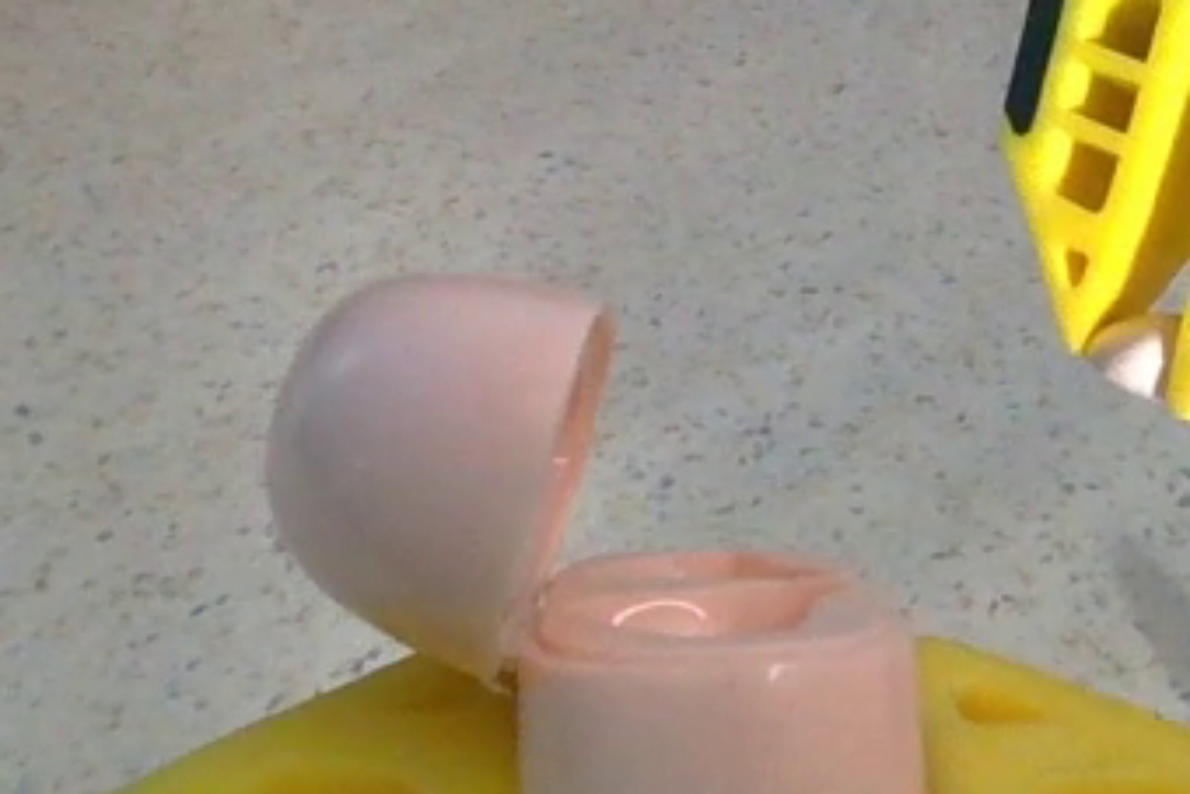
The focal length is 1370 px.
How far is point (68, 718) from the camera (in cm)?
25.8
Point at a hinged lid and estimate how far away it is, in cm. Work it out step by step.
Position in the image: (439, 400)
Endpoints: (369, 619), (483, 278)
Apparent size = √((483 − 369)² + (619 − 278)²) = 360 px
True size ≈ 1.8 cm
Depth = focal length × true size / apparent size = 1370 × 1.8 / 360 = 6.8 cm
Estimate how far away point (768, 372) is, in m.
0.35
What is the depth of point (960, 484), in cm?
31.5
